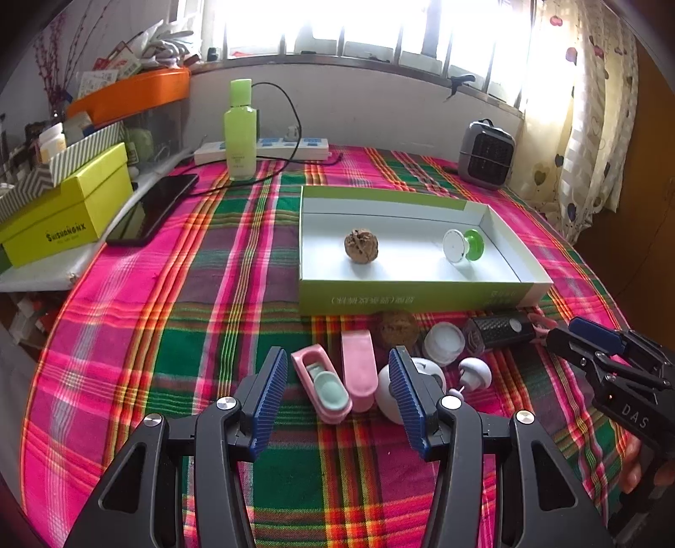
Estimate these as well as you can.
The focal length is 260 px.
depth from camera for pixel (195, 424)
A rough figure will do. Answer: 0.06 metres.
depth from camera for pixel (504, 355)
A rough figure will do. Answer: 0.17 metres.
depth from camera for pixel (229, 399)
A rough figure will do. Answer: 0.08 metres.
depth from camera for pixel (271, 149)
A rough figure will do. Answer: 0.40 metres.
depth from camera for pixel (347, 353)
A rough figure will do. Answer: 0.15 metres.
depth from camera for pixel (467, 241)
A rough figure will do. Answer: 0.23 metres.
